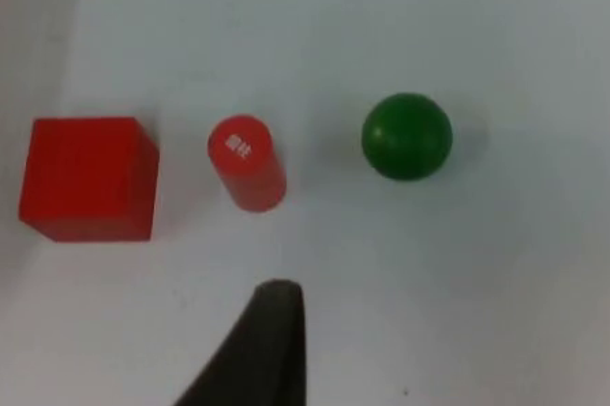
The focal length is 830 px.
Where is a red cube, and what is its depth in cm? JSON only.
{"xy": [90, 166], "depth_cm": 38.1}
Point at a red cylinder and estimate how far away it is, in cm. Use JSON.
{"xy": [242, 155], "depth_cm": 36.8}
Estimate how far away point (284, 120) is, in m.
0.440
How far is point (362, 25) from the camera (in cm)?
46.2
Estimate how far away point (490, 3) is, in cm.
46.4
